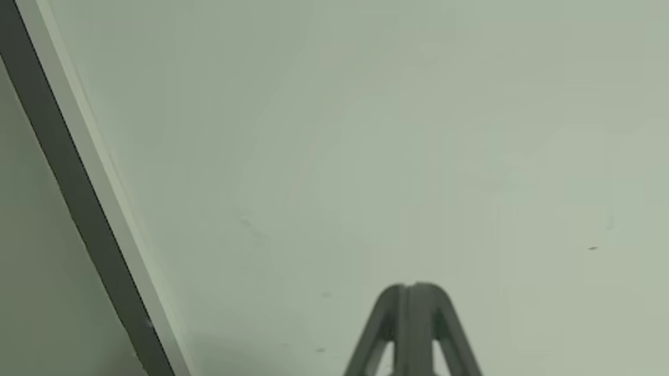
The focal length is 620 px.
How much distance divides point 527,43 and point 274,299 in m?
0.418

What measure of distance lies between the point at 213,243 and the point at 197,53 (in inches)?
8.68

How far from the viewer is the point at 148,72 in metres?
0.672

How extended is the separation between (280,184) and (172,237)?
0.159m

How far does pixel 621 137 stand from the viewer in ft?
1.937

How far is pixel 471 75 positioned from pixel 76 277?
512 mm

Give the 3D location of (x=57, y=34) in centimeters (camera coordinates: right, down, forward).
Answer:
(-27.9, -15.3, 67.5)

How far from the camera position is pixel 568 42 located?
1.865ft

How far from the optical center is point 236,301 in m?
0.769

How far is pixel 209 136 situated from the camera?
0.685 m

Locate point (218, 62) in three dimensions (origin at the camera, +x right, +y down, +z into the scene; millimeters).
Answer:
(-114, -124, 651)

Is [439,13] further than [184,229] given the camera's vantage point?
No

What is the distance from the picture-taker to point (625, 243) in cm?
63.2

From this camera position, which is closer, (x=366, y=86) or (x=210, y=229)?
(x=366, y=86)

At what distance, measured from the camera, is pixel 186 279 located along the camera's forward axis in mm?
769

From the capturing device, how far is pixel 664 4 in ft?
1.767

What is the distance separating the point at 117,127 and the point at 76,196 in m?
0.099

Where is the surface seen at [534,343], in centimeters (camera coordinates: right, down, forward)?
(24.9, 19.2, 70.7)

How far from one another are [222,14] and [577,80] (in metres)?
0.350

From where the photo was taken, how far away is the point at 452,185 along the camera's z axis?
2.128 ft
